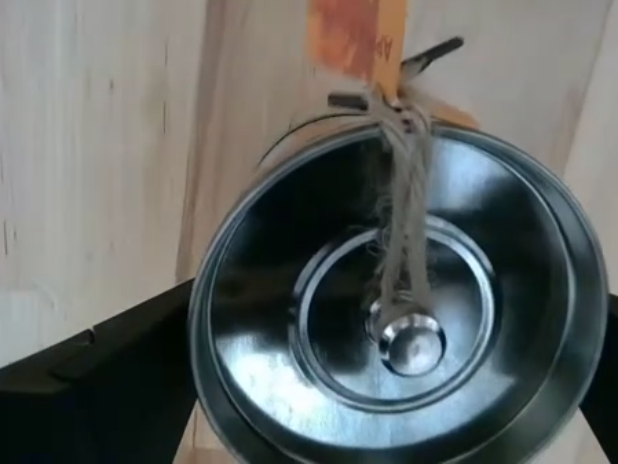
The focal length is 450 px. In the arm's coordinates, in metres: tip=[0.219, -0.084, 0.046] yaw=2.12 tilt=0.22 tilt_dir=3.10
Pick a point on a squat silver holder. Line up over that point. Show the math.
Squat silver holder: at (401, 311)
Going straight down, the gripper lands at: (383, 297)
Gap right in the picture: about -0.004 m
Gap up in the picture: about 0.009 m, after correcting for the viewing angle (in raw pixels, the point is below the landing spot)
Picture right, in the arm's axes = (cos(yaw), sin(yaw)) = (cos(2.12), sin(2.12)) = (-0.522, 0.853)
Picture up, in the arm's axes = (-sin(yaw), cos(yaw)) = (-0.853, -0.522)
Move = gap right * picture right + gap up * picture up = -0.004 * (-0.522, 0.853) + 0.009 * (-0.853, -0.522) = (-0.006, -0.008) m
Goal = tip + move = (0.219, -0.084) + (-0.006, -0.008) = (0.213, -0.092) m
Length of the move = sqrt((-0.006)^2 + (-0.008)^2) = 0.010 m
Already lined up (within 0.02 m)? 0.010 < 0.02, so yes
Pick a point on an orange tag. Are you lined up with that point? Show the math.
Orange tag: at (353, 18)
Going straight down, the gripper lands at: (383, 297)
Gap right in the picture: about 0.000 m
Gap up in the picture: about 0.080 m
Picture right, in the arm's axes = (cos(yaw), sin(yaw)) = (cos(2.12), sin(2.12)) = (-0.522, 0.853)
Picture up, in the arm's axes = (-sin(yaw), cos(yaw)) = (-0.853, -0.522)
Move = gap right * picture right + gap up * picture up = 0.000 * (-0.522, 0.853) + 0.080 * (-0.853, -0.522) = (-0.068, -0.042) m
Goal = tip + move = (0.219, -0.084) + (-0.068, -0.042) = (0.151, -0.126) m
Length of the move = sqrt((-0.068)^2 + (-0.042)^2) = 0.080 m
Lined up (within 0.02 m)? 0.080 >= 0.02, so no
